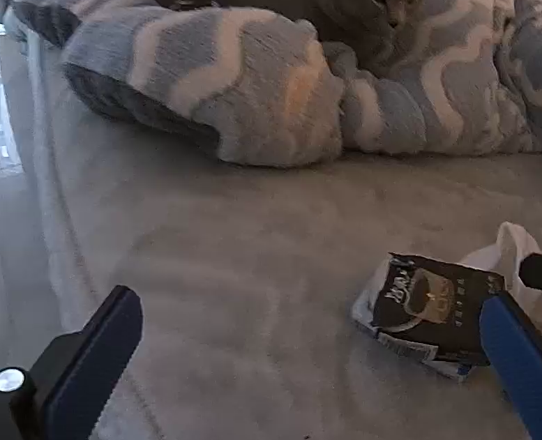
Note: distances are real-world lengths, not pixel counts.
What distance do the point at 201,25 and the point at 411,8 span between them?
7.75 inches

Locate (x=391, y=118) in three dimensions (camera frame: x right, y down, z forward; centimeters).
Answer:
(9.6, -8.0, 32.7)

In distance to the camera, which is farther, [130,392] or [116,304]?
[130,392]

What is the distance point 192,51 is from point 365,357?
0.655 feet

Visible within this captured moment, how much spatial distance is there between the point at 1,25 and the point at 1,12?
7.0 cm

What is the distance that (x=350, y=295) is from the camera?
0.241 m

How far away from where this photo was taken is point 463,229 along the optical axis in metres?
0.312

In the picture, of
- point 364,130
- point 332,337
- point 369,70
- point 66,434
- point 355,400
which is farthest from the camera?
point 369,70

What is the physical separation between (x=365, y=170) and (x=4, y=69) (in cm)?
136.3

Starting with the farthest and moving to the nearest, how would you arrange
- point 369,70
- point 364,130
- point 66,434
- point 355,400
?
point 369,70 → point 364,130 → point 355,400 → point 66,434

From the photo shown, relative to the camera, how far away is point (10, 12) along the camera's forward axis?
945 millimetres

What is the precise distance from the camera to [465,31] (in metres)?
0.362

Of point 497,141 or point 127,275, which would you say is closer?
point 127,275

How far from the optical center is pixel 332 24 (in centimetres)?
33.3

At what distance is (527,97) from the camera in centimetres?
41.9

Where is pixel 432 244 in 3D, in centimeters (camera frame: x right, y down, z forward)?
(11.5, 1.9, 29.3)

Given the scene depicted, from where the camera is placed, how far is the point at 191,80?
241 millimetres

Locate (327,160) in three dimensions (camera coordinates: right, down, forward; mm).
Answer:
(46, -48, 343)

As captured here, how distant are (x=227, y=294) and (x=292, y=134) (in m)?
0.117

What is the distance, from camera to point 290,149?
29.7 cm

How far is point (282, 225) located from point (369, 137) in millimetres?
117

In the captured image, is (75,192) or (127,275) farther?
(75,192)

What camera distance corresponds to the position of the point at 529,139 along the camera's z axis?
0.429 meters
